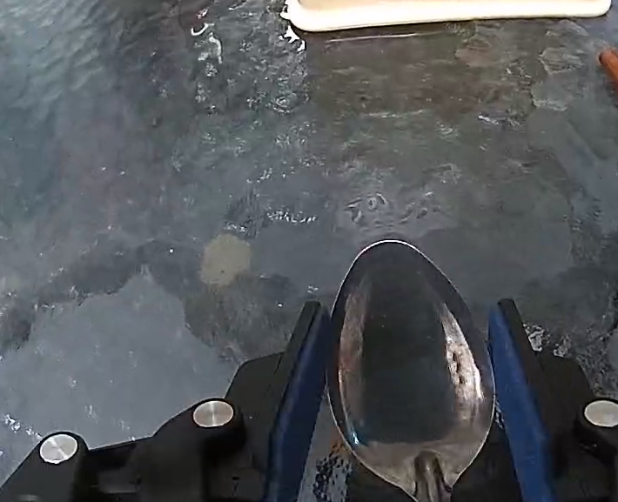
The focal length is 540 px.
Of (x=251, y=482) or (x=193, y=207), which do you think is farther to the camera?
(x=193, y=207)

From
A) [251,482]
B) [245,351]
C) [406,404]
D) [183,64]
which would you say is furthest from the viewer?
[183,64]

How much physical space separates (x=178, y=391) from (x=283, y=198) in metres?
0.064

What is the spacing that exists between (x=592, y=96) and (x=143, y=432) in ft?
0.578

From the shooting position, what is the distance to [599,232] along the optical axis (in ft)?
0.447

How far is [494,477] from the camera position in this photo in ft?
0.369

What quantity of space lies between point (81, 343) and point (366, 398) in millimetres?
85

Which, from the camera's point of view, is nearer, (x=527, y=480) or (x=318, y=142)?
(x=527, y=480)

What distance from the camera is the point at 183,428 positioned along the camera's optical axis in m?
0.082

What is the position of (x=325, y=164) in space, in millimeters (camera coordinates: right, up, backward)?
(5, 26, -163)

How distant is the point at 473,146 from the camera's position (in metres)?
0.157

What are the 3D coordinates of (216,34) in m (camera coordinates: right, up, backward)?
(-0.040, 0.086, -0.204)

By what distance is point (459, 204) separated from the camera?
5.84 inches

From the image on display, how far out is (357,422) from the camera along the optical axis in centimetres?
11.5

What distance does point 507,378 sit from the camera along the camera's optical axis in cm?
9.4

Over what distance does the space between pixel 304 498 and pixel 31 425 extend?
8.1 centimetres

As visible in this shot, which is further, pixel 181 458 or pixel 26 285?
pixel 26 285

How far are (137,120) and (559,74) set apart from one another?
0.154 m

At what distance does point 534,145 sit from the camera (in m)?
0.153

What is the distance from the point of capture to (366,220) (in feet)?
0.494

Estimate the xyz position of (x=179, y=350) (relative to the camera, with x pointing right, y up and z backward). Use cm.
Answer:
(-3.5, -2.7, -14.1)

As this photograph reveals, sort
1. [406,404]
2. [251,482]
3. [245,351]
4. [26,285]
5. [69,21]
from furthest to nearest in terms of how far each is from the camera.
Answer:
[69,21], [26,285], [245,351], [406,404], [251,482]

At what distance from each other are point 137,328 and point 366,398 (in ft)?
0.227
